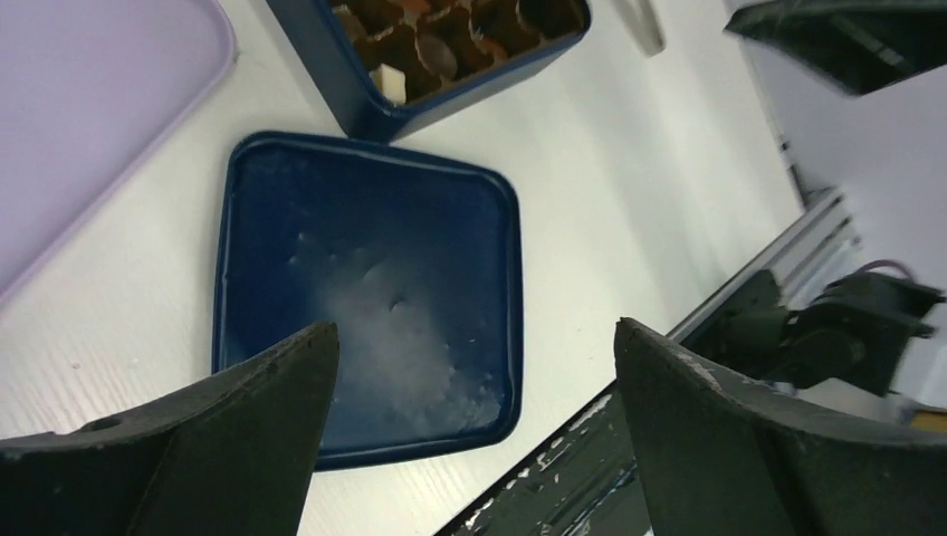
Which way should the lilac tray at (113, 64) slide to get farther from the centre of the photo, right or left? left
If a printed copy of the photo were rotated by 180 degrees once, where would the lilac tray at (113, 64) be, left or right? right
